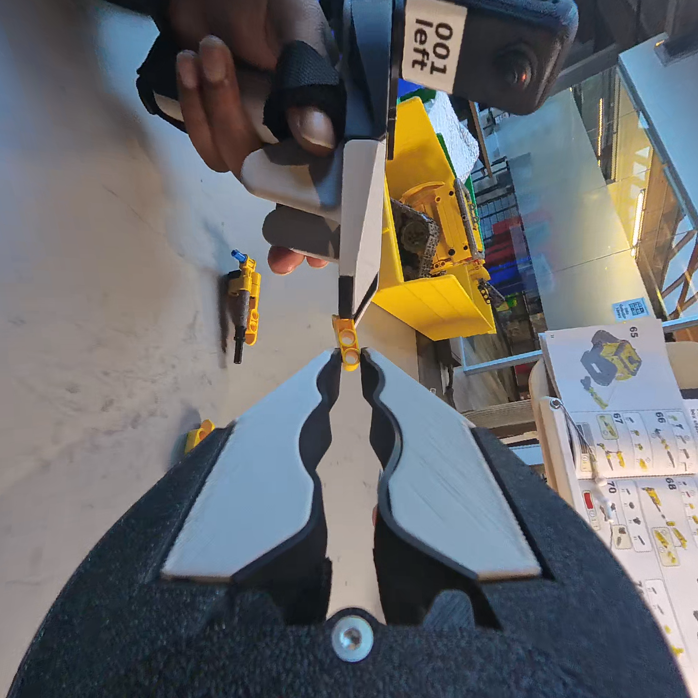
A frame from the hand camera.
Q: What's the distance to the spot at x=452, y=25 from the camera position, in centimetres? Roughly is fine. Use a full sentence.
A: Looking through the camera, the spot at x=452, y=25 is about 20 cm away.
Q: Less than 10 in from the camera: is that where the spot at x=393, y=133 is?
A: Yes
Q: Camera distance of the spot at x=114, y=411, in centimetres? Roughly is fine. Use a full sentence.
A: In camera coordinates, the spot at x=114, y=411 has a depth of 17 cm.
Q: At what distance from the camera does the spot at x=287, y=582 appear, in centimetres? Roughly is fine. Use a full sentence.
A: The camera sees the spot at x=287, y=582 at a depth of 7 cm.
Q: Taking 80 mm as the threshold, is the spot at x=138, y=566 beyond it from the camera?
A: No
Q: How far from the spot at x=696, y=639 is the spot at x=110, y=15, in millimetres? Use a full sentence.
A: The 3D distance between the spot at x=110, y=15 and the spot at x=696, y=639 comes to 637 mm.
